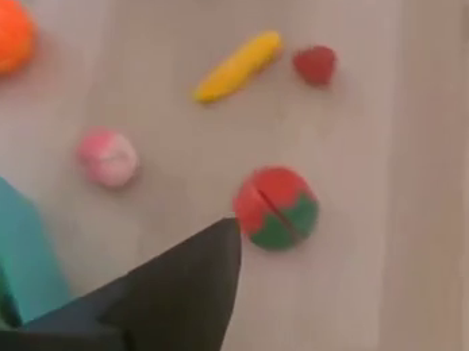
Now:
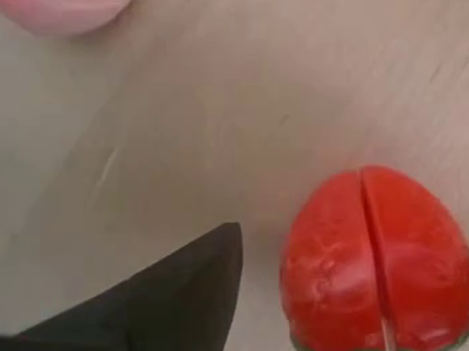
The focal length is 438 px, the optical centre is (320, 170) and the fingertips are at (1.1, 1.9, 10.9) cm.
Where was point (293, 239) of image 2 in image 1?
[235, 205]
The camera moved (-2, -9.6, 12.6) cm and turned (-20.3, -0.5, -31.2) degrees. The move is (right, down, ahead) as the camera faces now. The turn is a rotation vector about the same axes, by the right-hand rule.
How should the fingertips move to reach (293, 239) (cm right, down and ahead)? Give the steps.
In image 1: (235, 205)
Lens distortion: small
Corrected for the turn = (235, 205) rotated by (20.3, 0.5, 31.2) degrees = (271, 3)
Disparity in y = 3 − 239 = -236 px
Pixels from centre = 3 − 170 = -167 px
Depth = (focal length × move down − pixels from centre × move ahead) / disparity = (438 × (-9.6) − (-167) × 12.6) / (-236) = (-4204.8 − (-2104.2)) / (-236) = -2100.6 / (-236) = 8.9 cm
Right of the camera = (x − centre x) × depth / focal length = (293 − 320) × 8.9 / 438 = -0.5 cm
Down from the camera = (y − centre y) × depth / focal length = (239 − 170) × 8.9 / 438 = 1.4 cm
From the fingertips = (right, down, depth) − fingertips = (-0.5, 1.4, 8.9) − (1.1, 1.9, 10.9) = (-1.6, -0.5, -2.0) cm
Is that point where the fingertips would close? maybe
